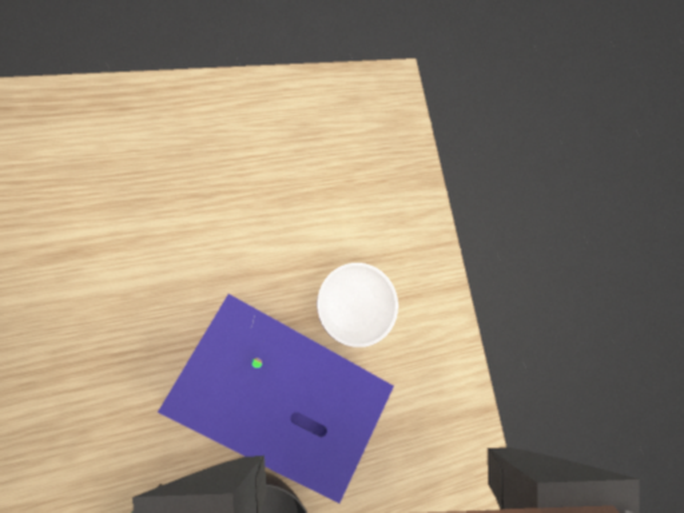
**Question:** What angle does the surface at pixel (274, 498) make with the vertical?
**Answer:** About 90°

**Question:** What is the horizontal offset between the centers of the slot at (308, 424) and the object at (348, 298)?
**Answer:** About 117mm

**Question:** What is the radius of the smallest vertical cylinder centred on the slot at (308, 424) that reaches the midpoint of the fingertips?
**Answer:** About 37mm

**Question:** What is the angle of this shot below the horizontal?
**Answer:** About 72°

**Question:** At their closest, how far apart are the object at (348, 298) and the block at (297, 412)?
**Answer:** About 15mm

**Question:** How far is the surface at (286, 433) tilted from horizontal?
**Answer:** About 0°

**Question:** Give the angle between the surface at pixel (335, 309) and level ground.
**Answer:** About 1°

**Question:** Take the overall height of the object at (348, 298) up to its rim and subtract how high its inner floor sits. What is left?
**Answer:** About 22mm

